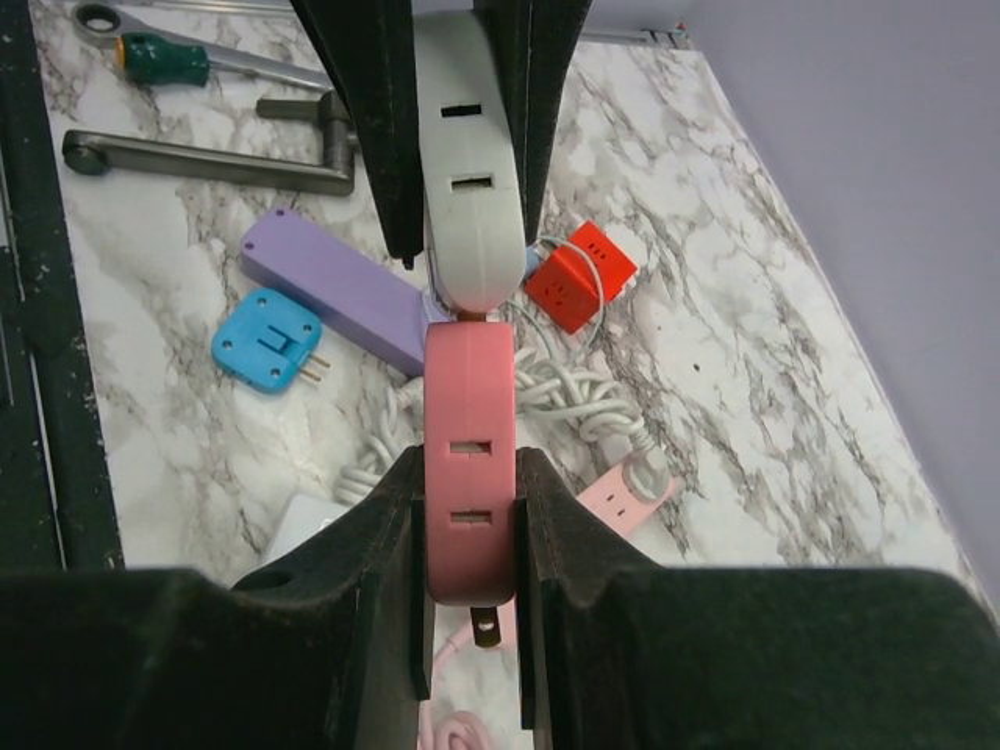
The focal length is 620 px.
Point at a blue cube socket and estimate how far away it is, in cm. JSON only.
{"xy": [269, 336], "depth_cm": 41.5}
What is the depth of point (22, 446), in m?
0.356
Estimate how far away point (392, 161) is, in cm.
10.6
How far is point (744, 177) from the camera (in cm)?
71.2
